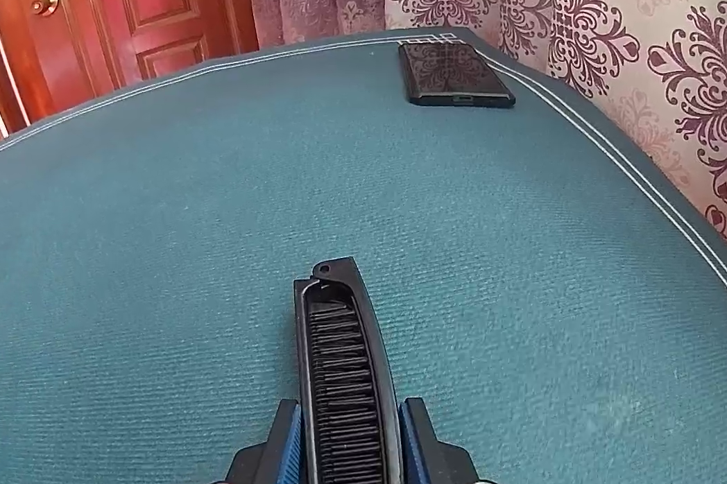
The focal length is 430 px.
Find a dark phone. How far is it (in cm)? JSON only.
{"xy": [440, 73], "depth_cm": 30.2}
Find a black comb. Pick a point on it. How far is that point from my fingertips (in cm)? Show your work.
Where the fingertips would meet: pixel (350, 420), depth ≈ 12.9 cm
Black comb: pixel (347, 398), depth ≈ 12.0 cm
Forward = object depth - fingertip depth = 12.0 - 12.9 = -0.9 cm
Right of the fingertips ≈ -0.1 cm
Down from the fingertips ≈ -0.9 cm
Distance = sqrt(forward^2 + right^2 + down^2) = sqrt((-0.9)^2 + (-0.1)^2 + (-0.9)^2) = 1.3 cm
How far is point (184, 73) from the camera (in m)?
0.409
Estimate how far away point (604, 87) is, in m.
0.249
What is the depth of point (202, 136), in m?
0.277
